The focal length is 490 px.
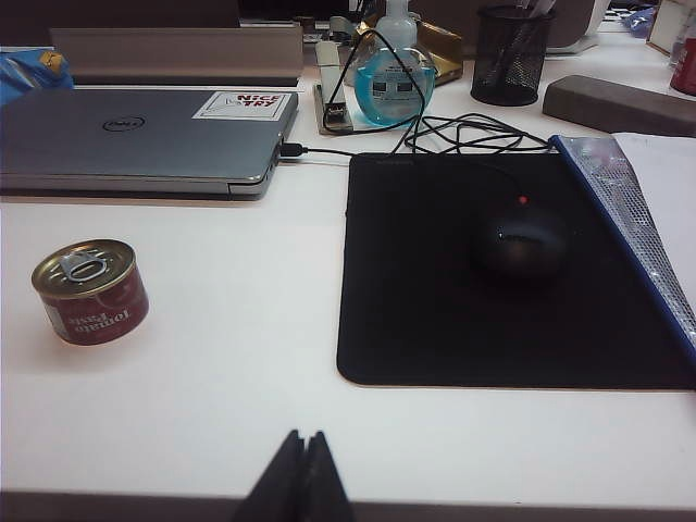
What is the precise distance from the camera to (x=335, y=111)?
1.748 ft

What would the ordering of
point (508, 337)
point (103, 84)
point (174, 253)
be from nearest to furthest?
point (508, 337)
point (174, 253)
point (103, 84)

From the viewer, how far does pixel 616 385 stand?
25.8 cm

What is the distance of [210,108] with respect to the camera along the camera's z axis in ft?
1.772

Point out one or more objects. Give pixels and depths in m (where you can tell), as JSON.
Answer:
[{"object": "laptop", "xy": [143, 135], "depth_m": 0.480}, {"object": "mat", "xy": [489, 273], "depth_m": 0.328}, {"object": "dark mouse", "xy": [522, 243], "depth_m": 0.316}, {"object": "blue soap bottle", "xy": [394, 65], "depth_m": 0.517}, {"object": "mesh pen cup", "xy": [511, 37]}]

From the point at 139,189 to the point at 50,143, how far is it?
126 mm

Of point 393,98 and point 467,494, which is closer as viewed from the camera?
point 467,494

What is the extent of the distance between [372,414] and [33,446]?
0.161 meters

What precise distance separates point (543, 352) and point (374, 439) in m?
0.109

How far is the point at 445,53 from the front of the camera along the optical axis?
2.238 feet

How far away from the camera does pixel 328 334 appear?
292 mm

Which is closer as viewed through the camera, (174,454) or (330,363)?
(174,454)

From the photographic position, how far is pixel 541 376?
0.862ft

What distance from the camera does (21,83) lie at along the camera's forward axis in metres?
0.598

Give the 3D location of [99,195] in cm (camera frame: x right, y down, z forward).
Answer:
(-21.9, -5.5, 42.7)

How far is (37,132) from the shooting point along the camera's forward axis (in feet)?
1.594

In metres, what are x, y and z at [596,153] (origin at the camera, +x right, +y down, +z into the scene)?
(0.219, -0.096, 0.450)

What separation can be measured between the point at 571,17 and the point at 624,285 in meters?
0.604
